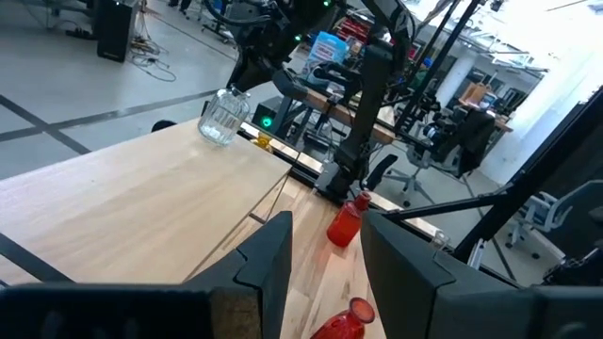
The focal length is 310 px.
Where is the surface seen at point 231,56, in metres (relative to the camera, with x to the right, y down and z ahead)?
(-1.141, -1.827, 4.817)

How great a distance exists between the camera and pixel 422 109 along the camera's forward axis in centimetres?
253.0

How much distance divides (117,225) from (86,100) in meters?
2.446

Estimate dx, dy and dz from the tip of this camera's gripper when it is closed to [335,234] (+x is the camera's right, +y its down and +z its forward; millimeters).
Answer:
(61, 117, 563)

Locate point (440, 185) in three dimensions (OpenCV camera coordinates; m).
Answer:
(1.749, 0.162, 3.882)

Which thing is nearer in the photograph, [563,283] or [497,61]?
[563,283]

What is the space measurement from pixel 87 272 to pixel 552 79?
5.755m

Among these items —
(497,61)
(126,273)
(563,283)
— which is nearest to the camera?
(126,273)

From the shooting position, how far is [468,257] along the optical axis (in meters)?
0.769

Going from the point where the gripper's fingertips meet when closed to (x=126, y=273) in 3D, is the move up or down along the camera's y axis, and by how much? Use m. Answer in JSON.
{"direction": "down", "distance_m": 0.069}

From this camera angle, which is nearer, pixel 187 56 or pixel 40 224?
pixel 40 224

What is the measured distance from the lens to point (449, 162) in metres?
3.125

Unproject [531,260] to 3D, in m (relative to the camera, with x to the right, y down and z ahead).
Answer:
(2.574, 0.993, 3.400)

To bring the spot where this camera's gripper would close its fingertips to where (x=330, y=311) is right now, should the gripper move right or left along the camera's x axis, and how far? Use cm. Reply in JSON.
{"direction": "right", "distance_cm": 3.5}

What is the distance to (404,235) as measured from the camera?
0.273 ft

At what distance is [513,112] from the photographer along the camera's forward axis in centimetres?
466.1

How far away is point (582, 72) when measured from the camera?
13.685 ft

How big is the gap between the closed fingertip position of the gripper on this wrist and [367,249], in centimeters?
1.7

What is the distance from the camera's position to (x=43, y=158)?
1.603 meters

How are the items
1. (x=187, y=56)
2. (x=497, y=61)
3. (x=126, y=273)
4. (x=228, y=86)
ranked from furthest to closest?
(x=497, y=61) → (x=187, y=56) → (x=228, y=86) → (x=126, y=273)

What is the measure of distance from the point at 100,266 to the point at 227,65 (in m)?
4.657

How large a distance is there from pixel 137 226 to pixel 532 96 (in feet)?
18.509

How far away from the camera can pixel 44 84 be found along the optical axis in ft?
7.080

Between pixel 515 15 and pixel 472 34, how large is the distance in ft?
1.906

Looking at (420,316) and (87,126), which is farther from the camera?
(87,126)

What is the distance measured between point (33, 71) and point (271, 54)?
270.1 centimetres

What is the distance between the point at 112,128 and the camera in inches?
81.69
